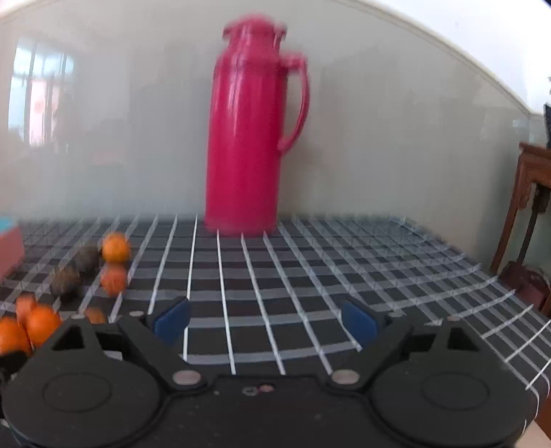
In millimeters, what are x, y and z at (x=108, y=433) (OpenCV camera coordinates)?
(-31, 38, 31)

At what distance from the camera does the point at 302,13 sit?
44.2 centimetres

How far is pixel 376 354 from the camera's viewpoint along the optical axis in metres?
0.064

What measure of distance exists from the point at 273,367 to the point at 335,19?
2.119 feet

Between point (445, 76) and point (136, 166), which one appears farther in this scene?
point (445, 76)

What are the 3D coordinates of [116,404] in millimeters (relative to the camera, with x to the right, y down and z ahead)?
(-33, 37, 39)

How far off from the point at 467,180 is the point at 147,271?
896 mm

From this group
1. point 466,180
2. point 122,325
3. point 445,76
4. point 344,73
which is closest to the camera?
point 122,325

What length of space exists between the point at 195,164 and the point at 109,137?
188 mm

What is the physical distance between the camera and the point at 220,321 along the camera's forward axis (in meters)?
0.241

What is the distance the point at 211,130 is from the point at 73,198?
32.8 cm

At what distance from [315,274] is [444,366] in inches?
11.65

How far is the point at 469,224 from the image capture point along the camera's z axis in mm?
759

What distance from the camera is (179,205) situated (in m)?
0.512

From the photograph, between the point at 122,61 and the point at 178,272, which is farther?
the point at 122,61

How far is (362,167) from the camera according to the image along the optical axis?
1.927ft

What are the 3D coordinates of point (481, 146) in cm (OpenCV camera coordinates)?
(68.7, -26.8, 67.5)

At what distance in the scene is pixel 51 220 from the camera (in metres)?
0.437

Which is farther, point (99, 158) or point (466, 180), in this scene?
point (466, 180)

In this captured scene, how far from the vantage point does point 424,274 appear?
0.365 meters

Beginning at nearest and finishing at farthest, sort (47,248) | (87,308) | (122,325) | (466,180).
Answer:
1. (122,325)
2. (87,308)
3. (47,248)
4. (466,180)

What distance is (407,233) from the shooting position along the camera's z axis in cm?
53.8

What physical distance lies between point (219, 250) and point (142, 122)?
0.969ft
